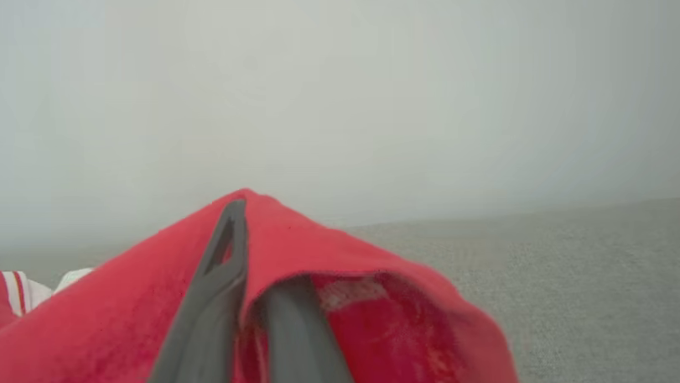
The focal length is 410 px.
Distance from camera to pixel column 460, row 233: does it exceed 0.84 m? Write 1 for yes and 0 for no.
0
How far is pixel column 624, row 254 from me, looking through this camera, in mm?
288
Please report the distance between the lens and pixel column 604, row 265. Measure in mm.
278
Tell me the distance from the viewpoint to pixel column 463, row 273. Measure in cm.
28.4
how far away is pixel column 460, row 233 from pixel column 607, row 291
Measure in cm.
10.3
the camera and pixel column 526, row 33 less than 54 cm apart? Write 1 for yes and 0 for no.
1
